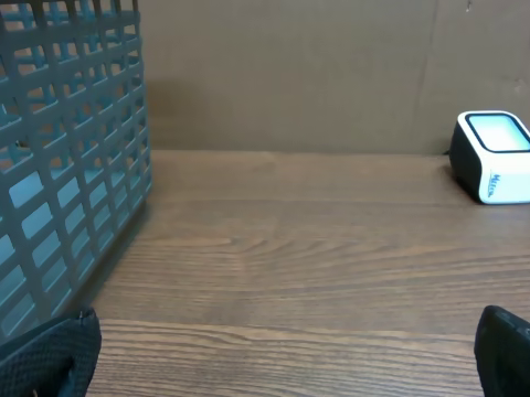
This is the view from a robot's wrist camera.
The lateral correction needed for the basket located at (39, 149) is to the left.
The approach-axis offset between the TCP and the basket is 14 centimetres.
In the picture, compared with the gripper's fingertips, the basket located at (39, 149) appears higher.
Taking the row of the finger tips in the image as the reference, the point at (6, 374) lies below it.
